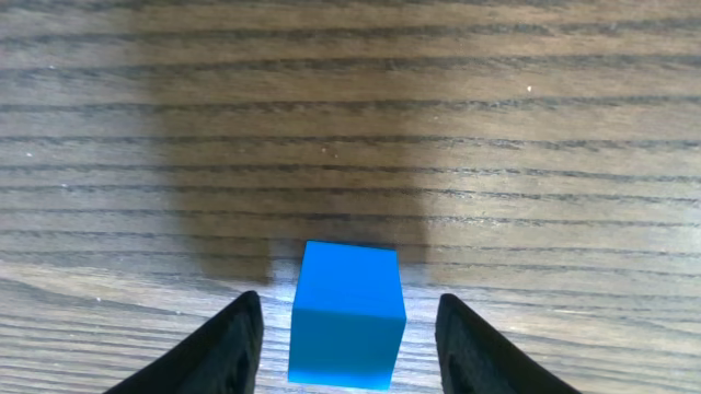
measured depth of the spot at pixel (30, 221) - 100mm
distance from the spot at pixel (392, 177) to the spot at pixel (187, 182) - 53mm
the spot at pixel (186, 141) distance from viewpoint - 88mm
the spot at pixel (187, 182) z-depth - 93mm
